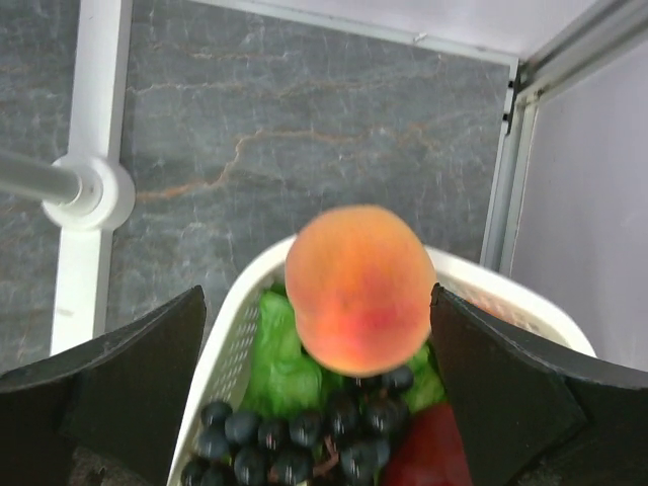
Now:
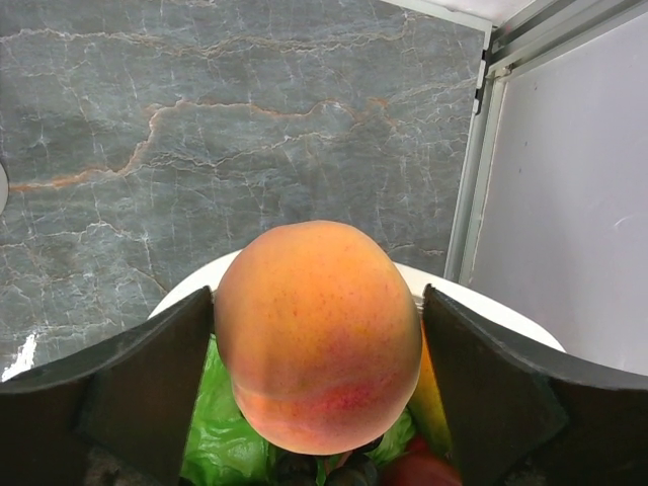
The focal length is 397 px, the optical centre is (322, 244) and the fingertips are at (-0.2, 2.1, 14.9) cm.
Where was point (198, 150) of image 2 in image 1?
[272, 167]
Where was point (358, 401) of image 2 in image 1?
[386, 324]
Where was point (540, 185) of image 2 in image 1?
[566, 194]
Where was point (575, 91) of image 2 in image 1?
[593, 111]
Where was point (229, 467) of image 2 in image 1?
[291, 398]
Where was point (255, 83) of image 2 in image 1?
[316, 115]
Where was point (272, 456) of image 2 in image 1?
[325, 389]
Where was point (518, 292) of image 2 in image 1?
[547, 289]
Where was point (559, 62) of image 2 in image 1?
[581, 87]
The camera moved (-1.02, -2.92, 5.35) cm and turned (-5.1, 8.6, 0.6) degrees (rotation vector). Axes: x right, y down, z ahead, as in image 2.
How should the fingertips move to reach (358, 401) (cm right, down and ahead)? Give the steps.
Match in image 1: (386, 324)
Lens distortion: small
Without the rotation = (386, 324) rotated by (5.1, -8.6, -0.6) degrees = (326, 287)
Parallax in y = 287 - 401 = -114 px
Pixels from centre = 287 - 244 = 43 px
Depth = (focal length × move down - pixels from centre × move ahead) / parallax = (397 × (-2.92) - 43 × 5.35) / (-114) = (-1159.24 - 230.05) / (-114) = -1389.29 / (-114) = 12.2 cm
Right of the camera = (x - centre x) × depth / focal length = (358 - 322) × 12.2 / 397 = 1.1 cm
Down from the camera = (y - centre y) × depth / focal length = (401 - 244) × 12.2 / 397 = 4.8 cm
Offset = (right, down, depth) - fingertips = (1.1, 4.8, 12.2) - (-0.2, 2.1, 14.9) = (1.3, 2.7, -2.7) cm
Between the fingers? maybe
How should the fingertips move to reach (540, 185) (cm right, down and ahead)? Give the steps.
Match in image 1: (566, 194)
Lens distortion: small
Without the rotation = (566, 194) rotated by (5.1, -8.6, -0.6) degrees = (492, 161)
Parallax in x = 492 - 540 = -48 px
Pixels from centre = 492 - 322 = 170 px
Depth = (focal length × move right - pixels from centre × move ahead) / parallax = (397 × (-1.02) - 170 × 5.35) / (-48) = (-404.94 - 909.5) / (-48) = -1314.44 / (-48) = 27.4 cm
Right of the camera ≈ 15.3 cm
Down from the camera ≈ -4.1 cm
Offset = (right, down, depth) - fingertips = (15.3, -4.1, 27.4) - (-0.2, 2.1, 14.9) = (15.5, -6.2, 12.5) cm
Between the fingers? no
